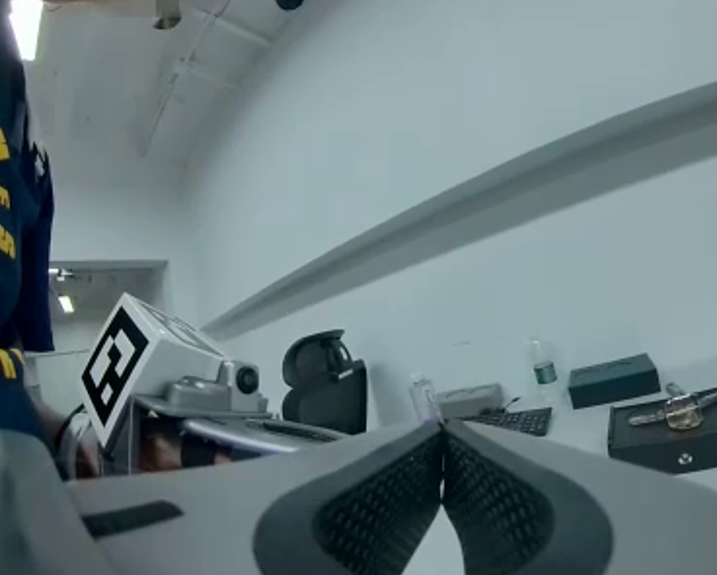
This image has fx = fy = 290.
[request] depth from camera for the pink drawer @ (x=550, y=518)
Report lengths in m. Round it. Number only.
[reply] not in this picture
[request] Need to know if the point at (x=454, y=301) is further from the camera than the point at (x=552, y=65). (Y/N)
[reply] Y
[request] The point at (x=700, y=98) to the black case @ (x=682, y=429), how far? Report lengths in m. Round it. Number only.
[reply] 0.84
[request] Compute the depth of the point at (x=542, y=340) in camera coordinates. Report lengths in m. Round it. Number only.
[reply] 0.79
